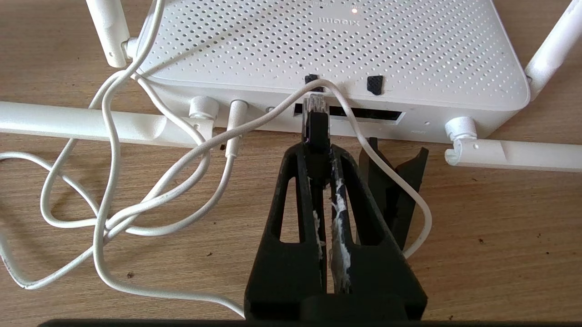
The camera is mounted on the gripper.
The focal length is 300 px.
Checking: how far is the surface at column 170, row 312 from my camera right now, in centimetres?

14.1 centimetres

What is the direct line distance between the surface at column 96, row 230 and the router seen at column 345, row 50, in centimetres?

15.7 centimetres

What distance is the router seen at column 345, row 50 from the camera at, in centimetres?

17.0 centimetres

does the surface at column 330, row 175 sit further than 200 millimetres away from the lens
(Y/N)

N

